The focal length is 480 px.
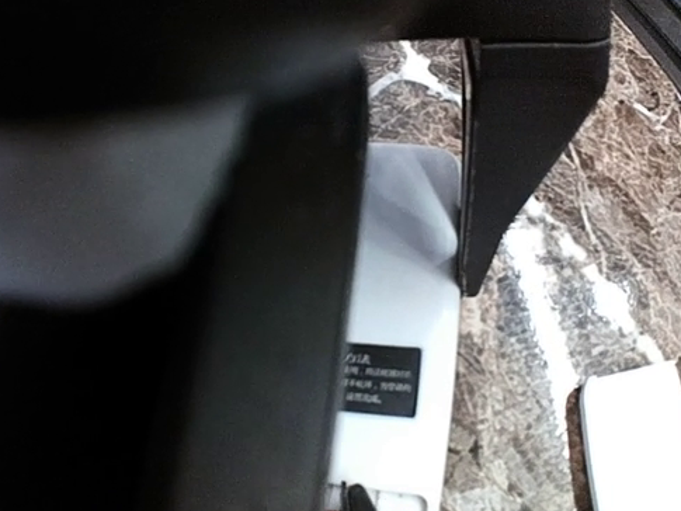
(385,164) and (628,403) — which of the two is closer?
(628,403)

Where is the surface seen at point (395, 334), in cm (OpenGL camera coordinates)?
(1.3, -1.9, -11.5)

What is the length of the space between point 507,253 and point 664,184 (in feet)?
0.23

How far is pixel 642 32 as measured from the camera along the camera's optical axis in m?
0.18

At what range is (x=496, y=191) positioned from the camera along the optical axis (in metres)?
0.09

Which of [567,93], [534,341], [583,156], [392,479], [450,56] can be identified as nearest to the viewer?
[567,93]

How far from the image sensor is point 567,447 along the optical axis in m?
0.11

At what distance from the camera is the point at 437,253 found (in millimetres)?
124

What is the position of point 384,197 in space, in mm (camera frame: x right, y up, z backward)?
(12, 16, -134)

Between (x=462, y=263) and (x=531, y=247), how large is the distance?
40 mm

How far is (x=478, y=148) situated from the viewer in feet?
0.25

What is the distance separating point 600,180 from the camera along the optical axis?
0.485 ft

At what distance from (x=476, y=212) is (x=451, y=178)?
0.05m

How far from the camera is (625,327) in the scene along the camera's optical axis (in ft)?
0.41

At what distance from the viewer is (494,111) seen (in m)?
0.07

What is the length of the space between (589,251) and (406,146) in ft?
0.22

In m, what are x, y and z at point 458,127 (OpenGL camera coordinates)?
(0.043, 0.045, -0.165)

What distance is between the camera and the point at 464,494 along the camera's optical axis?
110mm

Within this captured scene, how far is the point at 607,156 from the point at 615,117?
0.073 ft

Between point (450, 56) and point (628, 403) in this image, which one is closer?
point (628, 403)

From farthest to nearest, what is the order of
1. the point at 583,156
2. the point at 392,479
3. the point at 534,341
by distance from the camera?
the point at 583,156 > the point at 534,341 > the point at 392,479

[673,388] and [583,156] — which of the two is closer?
[673,388]

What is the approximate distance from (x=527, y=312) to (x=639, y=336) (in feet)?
0.12
